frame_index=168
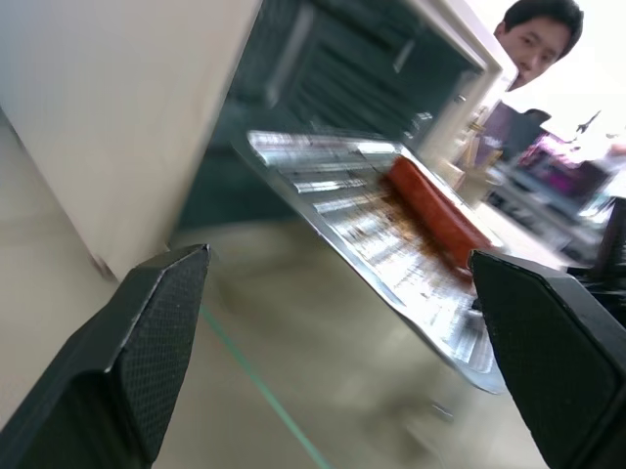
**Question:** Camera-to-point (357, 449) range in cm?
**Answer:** 19.4cm

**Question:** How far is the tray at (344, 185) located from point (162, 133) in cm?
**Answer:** 13.3cm

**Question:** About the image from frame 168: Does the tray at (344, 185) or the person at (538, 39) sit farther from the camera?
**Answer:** the person

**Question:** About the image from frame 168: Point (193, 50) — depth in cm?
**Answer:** 14.8cm

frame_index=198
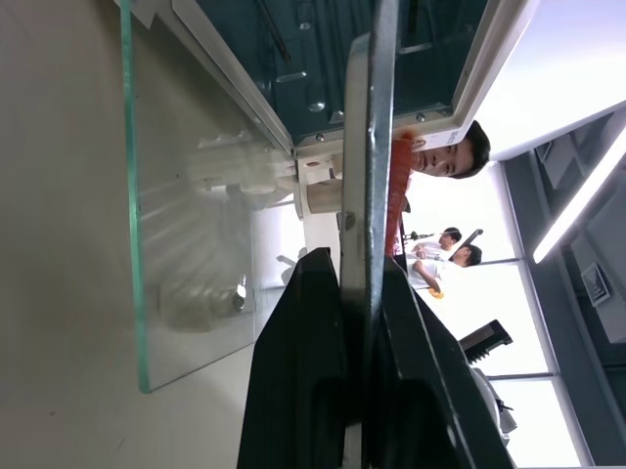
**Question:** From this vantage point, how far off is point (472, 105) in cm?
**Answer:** 32.7cm

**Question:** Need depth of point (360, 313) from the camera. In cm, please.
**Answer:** 6.5cm

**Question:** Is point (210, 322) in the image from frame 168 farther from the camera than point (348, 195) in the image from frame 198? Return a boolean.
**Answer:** true

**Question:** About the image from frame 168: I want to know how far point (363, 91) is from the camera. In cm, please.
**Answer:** 35.1cm

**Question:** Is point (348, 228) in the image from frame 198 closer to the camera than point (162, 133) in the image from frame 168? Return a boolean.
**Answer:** true

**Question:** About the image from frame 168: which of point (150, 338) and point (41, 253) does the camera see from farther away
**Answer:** point (41, 253)

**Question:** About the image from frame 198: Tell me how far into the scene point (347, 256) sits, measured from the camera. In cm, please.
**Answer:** 6.5cm

